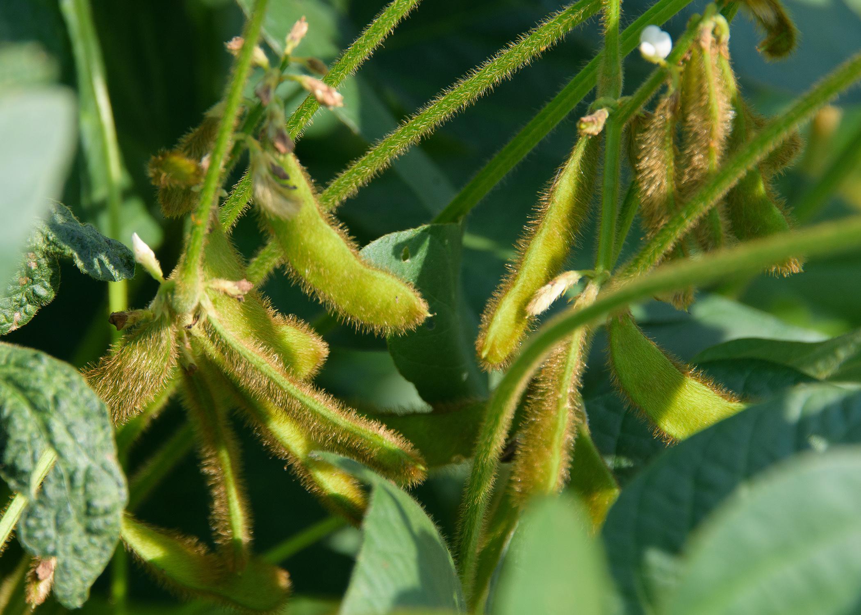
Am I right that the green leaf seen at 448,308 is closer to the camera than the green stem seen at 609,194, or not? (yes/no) no
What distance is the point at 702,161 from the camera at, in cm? About 20.6 centimeters.
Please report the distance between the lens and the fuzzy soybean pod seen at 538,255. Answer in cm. Estimated at 21.0 centimeters.
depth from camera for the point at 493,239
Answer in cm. It's about 30.9 centimeters away.
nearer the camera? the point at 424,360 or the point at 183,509 The nearer one is the point at 424,360.
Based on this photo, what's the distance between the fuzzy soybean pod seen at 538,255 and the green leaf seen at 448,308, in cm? About 3.5 centimeters, straight-line.
